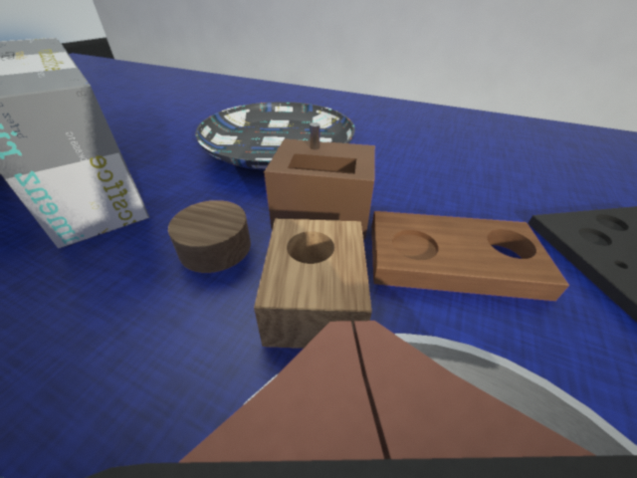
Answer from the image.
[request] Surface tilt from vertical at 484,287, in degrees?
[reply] 0
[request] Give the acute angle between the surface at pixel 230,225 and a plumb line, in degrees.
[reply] 90
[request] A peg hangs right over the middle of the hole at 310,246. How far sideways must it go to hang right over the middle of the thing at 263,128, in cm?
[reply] 20.2
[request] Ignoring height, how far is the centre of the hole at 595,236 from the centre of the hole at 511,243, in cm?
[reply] 6.9
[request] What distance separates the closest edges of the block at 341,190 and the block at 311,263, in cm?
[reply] 2.2
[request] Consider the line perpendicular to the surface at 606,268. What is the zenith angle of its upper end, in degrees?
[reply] 0
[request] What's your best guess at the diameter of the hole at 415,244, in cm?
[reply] 2.8
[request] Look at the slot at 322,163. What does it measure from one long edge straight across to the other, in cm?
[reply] 2.1
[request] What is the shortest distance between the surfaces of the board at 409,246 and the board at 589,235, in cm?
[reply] 1.9
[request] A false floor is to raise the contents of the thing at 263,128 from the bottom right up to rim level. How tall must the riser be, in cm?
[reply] 1.6
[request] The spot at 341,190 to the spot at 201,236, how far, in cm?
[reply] 8.9
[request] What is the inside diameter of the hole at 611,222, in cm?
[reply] 2.0
